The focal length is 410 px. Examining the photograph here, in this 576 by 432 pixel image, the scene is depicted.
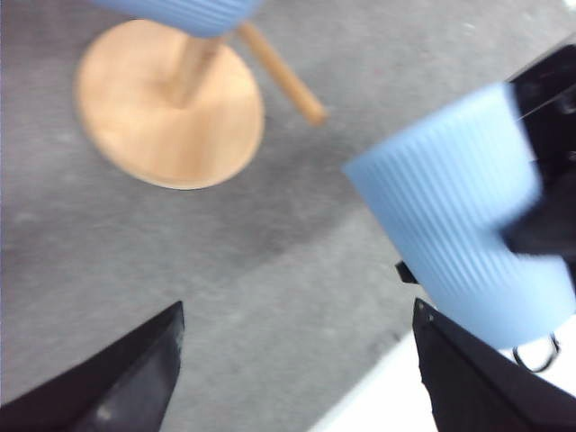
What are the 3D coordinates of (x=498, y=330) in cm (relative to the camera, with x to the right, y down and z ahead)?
(9.3, 5.4, 19.3)

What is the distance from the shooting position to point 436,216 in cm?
17.5

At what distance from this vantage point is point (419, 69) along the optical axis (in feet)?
1.667

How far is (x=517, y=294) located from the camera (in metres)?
0.183

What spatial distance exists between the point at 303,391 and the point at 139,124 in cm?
26.6

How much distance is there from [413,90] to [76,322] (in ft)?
1.394

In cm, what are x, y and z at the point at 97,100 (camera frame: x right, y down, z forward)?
(-15.9, -9.1, 32.4)

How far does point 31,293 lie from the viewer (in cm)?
28.9

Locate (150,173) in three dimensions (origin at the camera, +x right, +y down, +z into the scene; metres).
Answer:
(-0.120, -0.034, 0.330)

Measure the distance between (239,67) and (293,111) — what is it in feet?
0.223

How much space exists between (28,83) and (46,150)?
2.19 inches

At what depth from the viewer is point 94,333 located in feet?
0.985

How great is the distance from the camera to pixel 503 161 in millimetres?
165

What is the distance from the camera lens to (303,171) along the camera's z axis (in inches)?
16.00

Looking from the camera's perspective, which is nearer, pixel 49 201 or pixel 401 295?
pixel 49 201

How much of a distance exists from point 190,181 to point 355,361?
0.735ft

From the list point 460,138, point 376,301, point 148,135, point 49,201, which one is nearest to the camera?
point 460,138

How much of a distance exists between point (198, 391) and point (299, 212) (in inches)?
6.95

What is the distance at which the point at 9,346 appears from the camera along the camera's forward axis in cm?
27.7

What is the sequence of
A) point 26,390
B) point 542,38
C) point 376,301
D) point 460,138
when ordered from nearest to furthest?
point 460,138 → point 26,390 → point 376,301 → point 542,38

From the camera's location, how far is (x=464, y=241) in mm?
177

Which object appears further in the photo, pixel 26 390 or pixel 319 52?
pixel 319 52

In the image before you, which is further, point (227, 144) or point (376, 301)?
point (376, 301)
